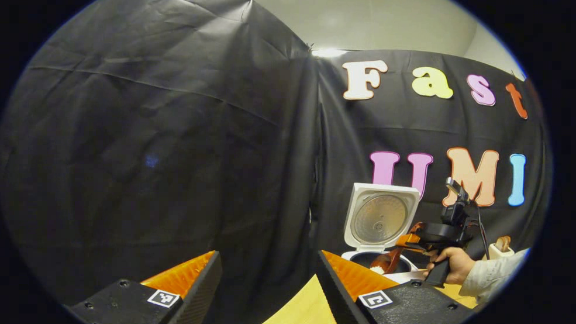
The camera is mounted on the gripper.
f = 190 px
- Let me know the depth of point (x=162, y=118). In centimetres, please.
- 29.8 cm
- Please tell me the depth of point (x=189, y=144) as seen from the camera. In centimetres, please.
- 35.4 cm
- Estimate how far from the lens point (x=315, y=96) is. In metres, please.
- 0.982 m
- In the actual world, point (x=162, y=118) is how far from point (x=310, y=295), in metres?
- 0.634 m
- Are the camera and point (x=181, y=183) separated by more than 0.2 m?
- yes
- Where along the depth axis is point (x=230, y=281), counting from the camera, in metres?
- 0.471 m
